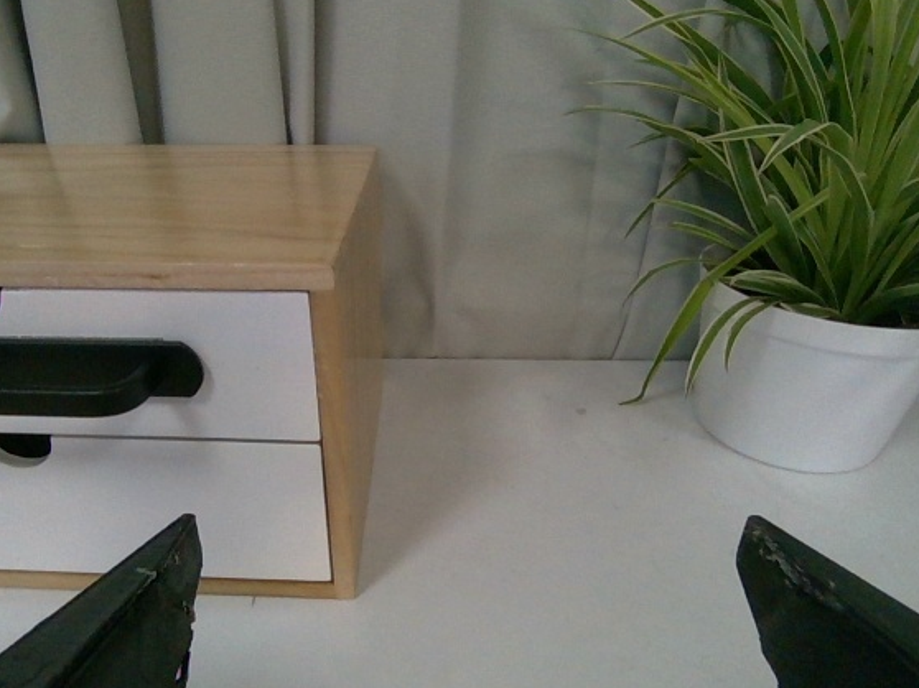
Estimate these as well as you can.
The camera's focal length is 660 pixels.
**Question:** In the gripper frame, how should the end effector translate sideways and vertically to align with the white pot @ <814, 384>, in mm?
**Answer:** 277 mm to the right / 157 mm down

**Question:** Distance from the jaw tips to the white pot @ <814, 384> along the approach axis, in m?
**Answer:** About 0.316 m

